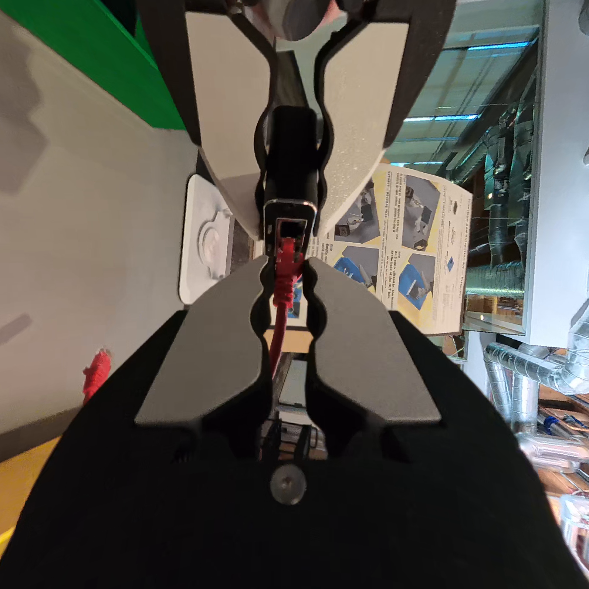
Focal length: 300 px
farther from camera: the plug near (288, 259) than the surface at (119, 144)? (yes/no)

no

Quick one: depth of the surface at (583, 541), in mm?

2428 mm

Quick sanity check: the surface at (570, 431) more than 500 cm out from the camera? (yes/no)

no

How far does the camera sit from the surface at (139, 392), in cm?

7.1 cm

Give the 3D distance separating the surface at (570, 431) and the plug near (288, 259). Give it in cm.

397.3 cm

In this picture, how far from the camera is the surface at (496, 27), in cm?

262.8 cm

